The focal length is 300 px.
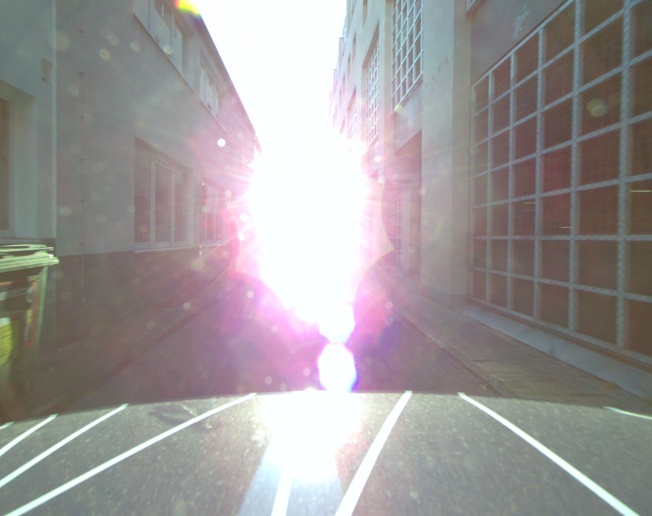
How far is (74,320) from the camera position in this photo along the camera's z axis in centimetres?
379

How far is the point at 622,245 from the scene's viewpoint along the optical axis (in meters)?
3.33

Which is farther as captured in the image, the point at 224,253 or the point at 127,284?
the point at 224,253

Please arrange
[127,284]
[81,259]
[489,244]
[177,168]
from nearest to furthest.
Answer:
[81,259]
[127,284]
[489,244]
[177,168]

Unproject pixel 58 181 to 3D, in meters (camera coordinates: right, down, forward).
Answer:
(-3.33, -0.94, 3.48)

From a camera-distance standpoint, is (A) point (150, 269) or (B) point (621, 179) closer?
(B) point (621, 179)

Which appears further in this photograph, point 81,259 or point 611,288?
point 81,259

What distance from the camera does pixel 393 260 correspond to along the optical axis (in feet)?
48.5

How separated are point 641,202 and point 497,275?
2.52 m

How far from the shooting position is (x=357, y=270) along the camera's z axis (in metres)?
14.6

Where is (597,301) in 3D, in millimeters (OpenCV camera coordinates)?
(3052, 477, 3687)

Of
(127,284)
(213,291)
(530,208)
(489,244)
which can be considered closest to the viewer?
(530,208)

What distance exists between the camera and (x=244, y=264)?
16.2 m

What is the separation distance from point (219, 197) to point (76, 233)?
737cm

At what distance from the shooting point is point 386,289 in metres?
9.45

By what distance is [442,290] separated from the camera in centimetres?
665

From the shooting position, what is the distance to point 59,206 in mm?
3516

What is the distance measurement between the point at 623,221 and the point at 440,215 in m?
3.49

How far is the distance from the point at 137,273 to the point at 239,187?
8756 millimetres

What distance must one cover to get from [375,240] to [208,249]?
380 inches

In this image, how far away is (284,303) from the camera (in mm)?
7801

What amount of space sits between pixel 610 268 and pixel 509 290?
1.52 metres

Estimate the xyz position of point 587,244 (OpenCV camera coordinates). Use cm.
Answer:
(307, -18, 380)
